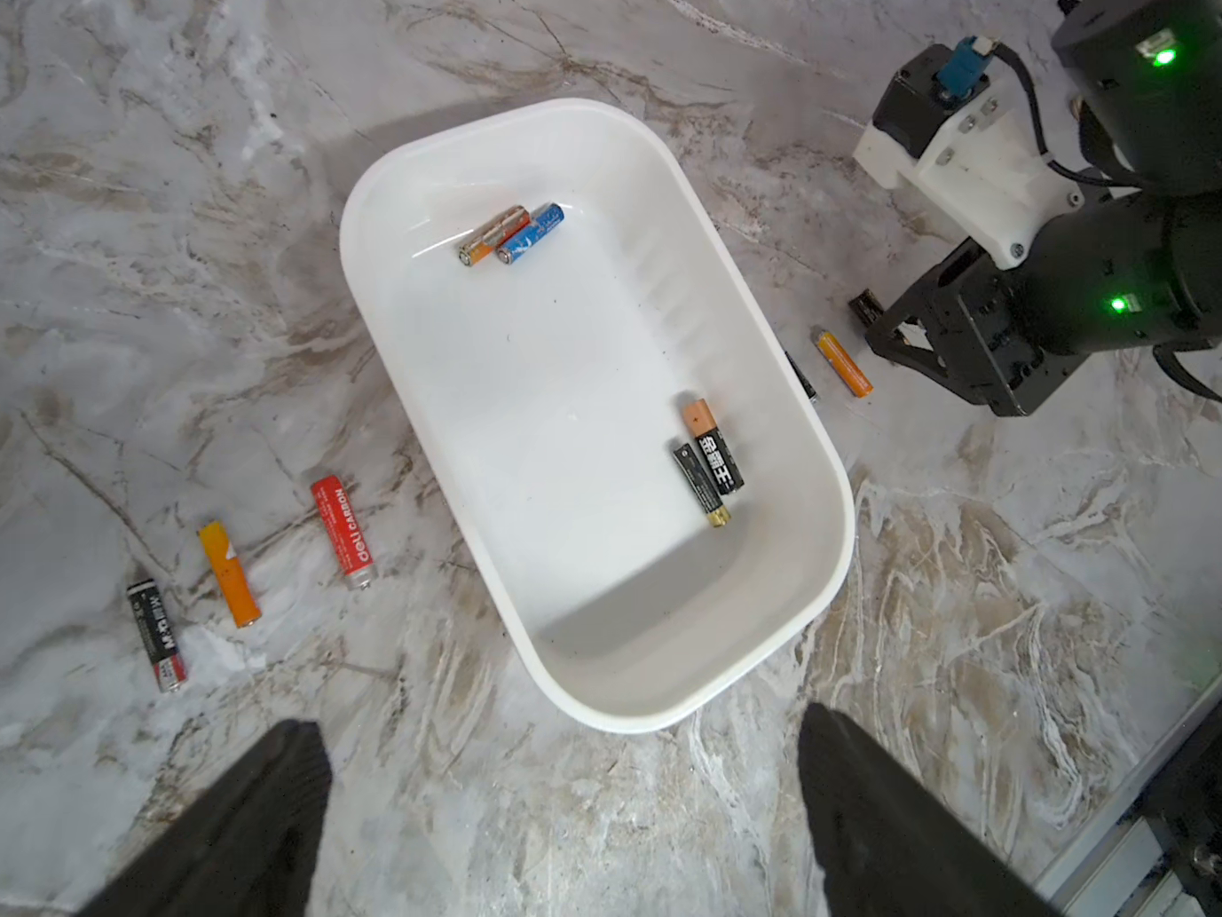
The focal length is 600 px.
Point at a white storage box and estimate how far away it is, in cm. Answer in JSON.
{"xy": [547, 356], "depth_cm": 31.5}
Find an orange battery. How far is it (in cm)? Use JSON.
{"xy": [222, 556], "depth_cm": 25.0}
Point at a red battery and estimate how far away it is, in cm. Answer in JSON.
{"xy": [328, 489], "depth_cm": 26.2}
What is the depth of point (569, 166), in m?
0.311
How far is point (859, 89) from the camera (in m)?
0.428
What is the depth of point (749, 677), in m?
0.304
